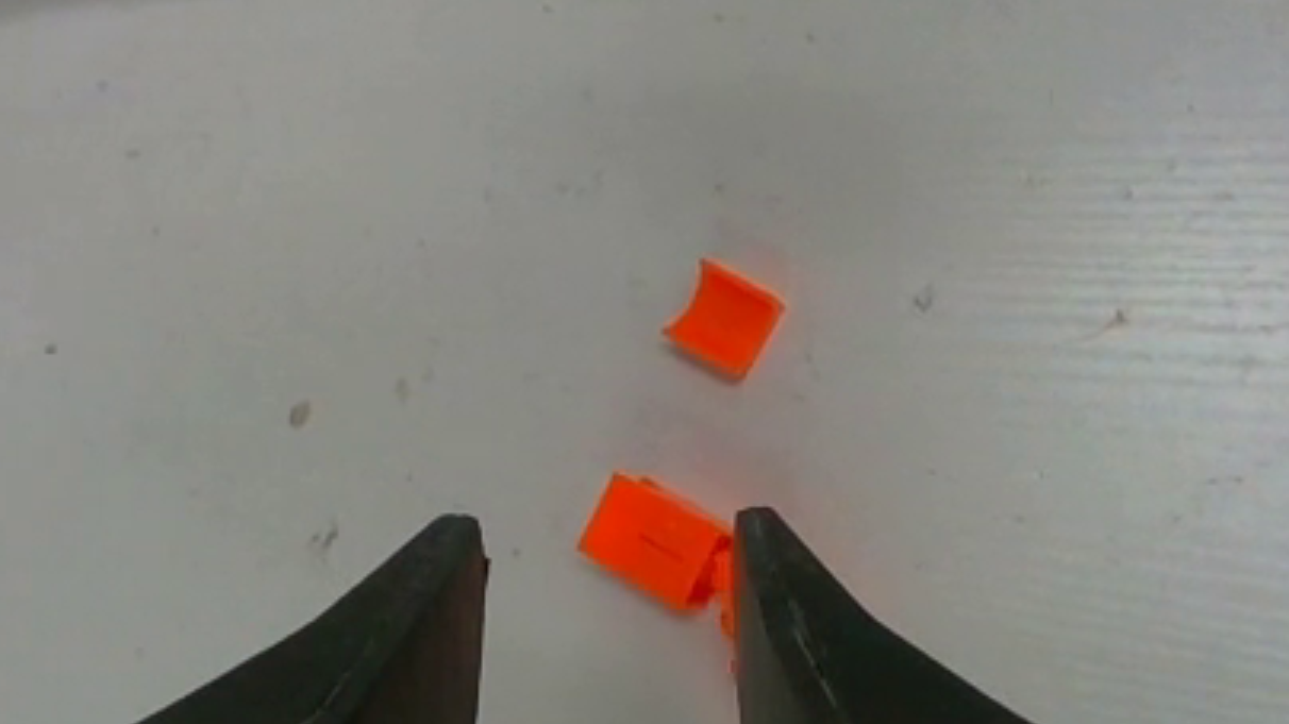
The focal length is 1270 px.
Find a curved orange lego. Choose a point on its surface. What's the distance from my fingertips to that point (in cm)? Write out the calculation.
Where the fingertips would meet: at (606, 539), depth ≈ 14.9 cm
Curved orange lego: at (725, 326), depth ≈ 23.2 cm
Ahead = object depth - fingertip depth = 23.2 - 14.9 = 8.3 cm
Right of the fingertips ≈ 1.9 cm
Down from the fingertips ≈ -2.8 cm
Distance = √(ahead² + right² + down²) = √(8.3² + 1.9² + (-2.8)²) = 9.0 cm
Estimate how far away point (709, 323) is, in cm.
23.3
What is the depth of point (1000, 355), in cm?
21.8
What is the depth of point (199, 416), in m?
0.272
